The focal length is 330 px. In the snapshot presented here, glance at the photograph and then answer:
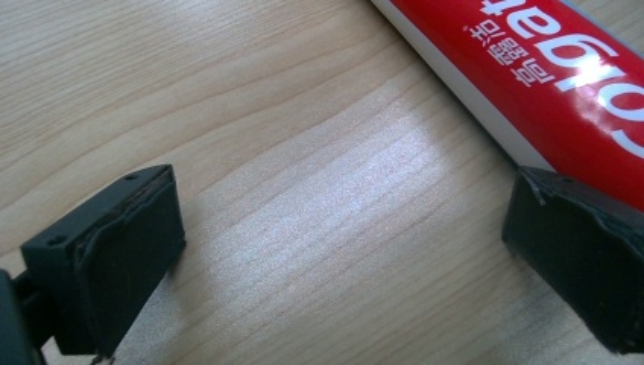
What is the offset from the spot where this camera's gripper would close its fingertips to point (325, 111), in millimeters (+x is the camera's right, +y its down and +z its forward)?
(-9, -26, 2)

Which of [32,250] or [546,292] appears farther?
[546,292]

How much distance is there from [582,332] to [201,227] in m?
0.110

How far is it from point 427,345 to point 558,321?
3.7cm

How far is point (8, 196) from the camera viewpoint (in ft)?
0.325

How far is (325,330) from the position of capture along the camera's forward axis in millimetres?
87

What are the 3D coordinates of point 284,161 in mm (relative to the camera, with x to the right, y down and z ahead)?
(-12, -7, 106)

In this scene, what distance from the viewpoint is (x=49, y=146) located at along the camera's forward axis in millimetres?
106

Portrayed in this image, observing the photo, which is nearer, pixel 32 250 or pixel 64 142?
pixel 32 250

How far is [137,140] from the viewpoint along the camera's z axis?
107 mm

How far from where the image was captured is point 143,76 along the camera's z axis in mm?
117

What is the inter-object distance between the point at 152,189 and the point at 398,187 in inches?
2.70

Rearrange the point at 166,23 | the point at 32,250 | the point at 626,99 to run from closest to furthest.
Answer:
the point at 32,250 → the point at 626,99 → the point at 166,23

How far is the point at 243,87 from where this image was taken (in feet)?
0.382

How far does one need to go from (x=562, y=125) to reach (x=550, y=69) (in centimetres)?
1.5

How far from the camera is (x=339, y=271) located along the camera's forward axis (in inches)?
3.67

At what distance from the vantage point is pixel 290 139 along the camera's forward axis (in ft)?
0.357

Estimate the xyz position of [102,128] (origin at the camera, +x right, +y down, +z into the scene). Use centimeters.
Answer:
(-7.3, -1.8, 10.9)

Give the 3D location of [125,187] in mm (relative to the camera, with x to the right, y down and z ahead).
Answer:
(-42, 1, 70)

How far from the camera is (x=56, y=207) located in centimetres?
9.8

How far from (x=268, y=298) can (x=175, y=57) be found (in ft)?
0.305

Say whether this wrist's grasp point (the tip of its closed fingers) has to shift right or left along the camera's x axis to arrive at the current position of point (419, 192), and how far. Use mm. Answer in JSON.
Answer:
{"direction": "right", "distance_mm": 21}

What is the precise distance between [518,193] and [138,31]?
0.460 feet

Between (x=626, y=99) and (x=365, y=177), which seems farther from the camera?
(x=365, y=177)

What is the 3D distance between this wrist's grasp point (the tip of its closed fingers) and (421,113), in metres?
0.036

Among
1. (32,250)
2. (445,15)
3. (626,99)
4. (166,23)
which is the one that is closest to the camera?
(32,250)

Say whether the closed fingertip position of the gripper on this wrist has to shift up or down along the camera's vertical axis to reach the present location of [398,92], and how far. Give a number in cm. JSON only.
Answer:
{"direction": "up", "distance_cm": 3.4}
